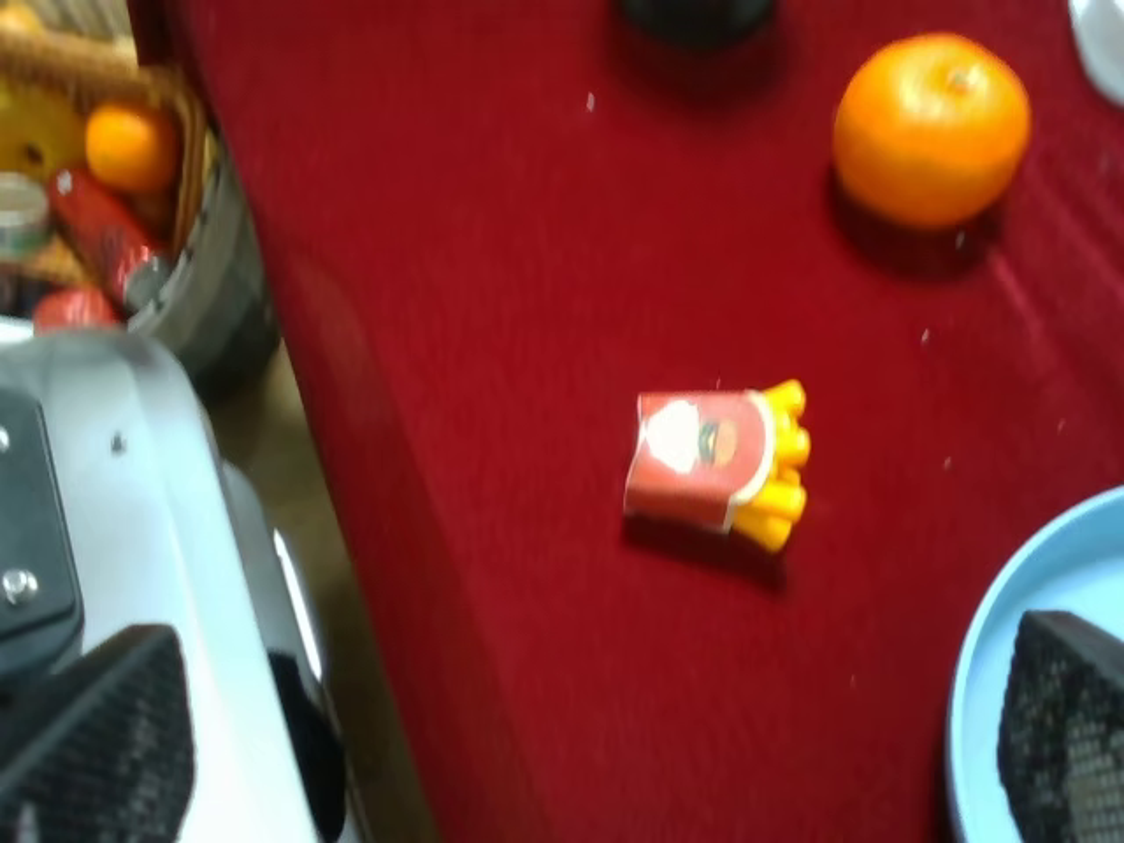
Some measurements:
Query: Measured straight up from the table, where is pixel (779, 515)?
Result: 2.7 centimeters.
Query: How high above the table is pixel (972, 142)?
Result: 4.9 centimeters.
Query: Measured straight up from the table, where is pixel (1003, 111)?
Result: 5.2 centimeters.
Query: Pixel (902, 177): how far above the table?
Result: 3.6 centimeters.
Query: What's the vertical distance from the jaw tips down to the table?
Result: 24.4 centimeters.
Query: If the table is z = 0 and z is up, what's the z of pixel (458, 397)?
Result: 0.0 centimeters.
